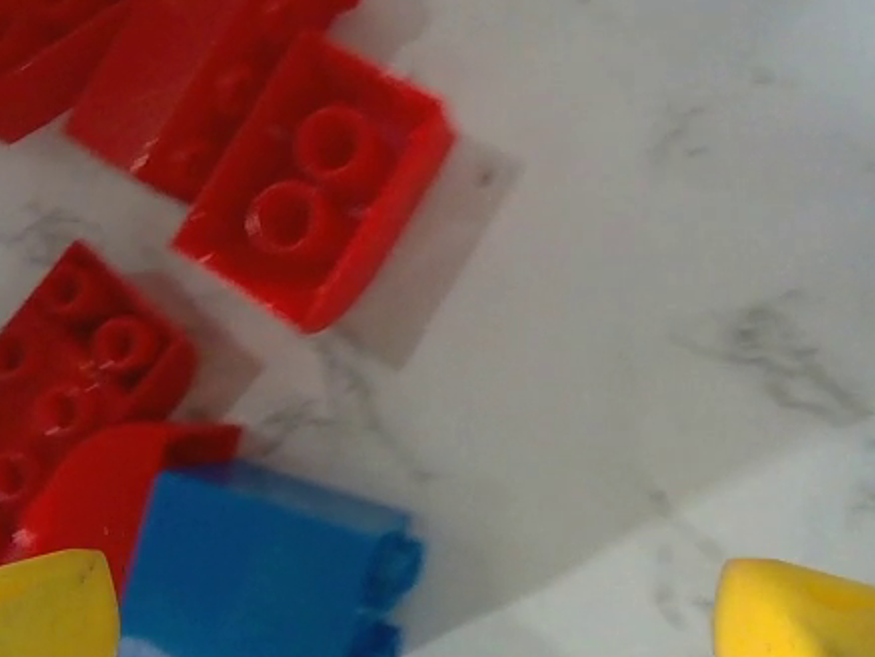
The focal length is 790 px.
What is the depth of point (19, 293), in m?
0.176
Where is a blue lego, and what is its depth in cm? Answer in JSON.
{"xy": [265, 585], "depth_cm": 12.4}
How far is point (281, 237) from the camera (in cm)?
14.4
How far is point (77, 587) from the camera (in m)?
0.084
